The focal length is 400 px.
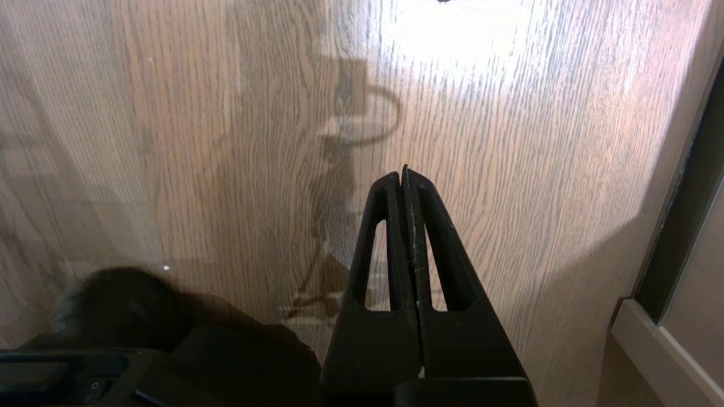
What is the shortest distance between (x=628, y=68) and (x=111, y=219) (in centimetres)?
62.1

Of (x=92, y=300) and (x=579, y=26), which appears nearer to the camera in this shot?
(x=579, y=26)

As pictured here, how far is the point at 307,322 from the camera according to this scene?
1.828ft

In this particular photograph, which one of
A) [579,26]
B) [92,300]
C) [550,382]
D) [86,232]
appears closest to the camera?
[579,26]

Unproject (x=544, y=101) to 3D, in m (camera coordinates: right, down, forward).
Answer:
(0.196, -0.110, 0.425)

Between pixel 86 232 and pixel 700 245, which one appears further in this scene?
pixel 86 232

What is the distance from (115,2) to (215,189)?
0.21 meters

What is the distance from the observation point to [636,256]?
1.619ft

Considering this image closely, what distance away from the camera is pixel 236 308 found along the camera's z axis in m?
0.55

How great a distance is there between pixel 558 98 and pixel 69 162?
0.56 metres

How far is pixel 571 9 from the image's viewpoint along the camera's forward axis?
0.39 meters

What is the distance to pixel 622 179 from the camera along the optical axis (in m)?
0.45

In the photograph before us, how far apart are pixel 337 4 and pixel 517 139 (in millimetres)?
240

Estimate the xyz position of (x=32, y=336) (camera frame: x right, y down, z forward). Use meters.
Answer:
(-0.486, 0.196, 0.587)

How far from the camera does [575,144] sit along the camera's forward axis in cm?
44.1

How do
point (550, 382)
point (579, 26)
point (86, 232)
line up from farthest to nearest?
1. point (550, 382)
2. point (86, 232)
3. point (579, 26)

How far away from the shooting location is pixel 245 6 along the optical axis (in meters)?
0.40

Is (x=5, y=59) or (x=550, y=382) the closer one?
(x=5, y=59)

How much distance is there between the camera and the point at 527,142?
0.44 m

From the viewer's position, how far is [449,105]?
43.1 centimetres

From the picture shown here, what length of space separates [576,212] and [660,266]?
12.2 cm

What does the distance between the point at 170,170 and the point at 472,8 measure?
14.96 inches

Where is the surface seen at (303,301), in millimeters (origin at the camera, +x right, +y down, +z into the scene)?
(-82, 132, 543)
